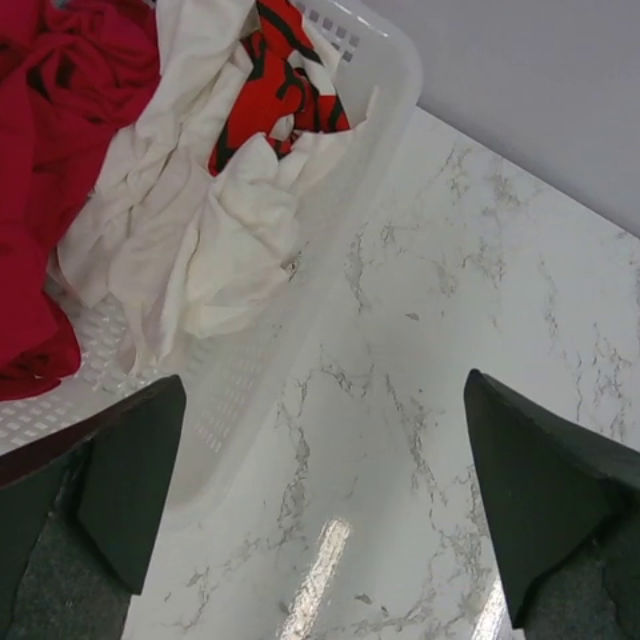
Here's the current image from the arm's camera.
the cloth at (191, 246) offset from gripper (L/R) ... Left 0.08 metres
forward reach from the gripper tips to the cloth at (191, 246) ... 0.16 metres
